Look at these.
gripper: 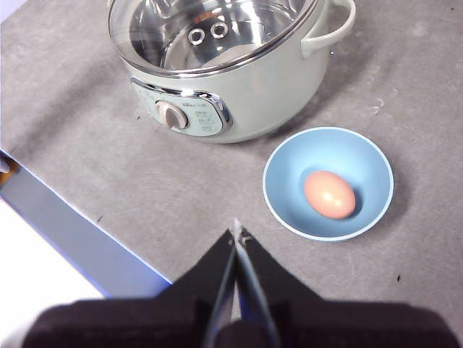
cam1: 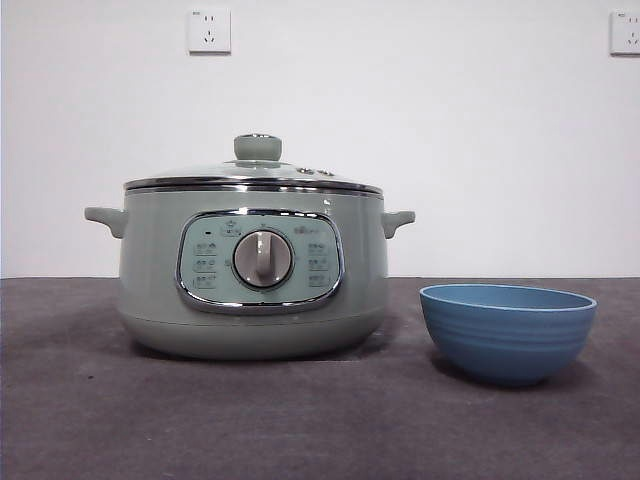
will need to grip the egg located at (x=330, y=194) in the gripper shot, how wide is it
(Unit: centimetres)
5.7
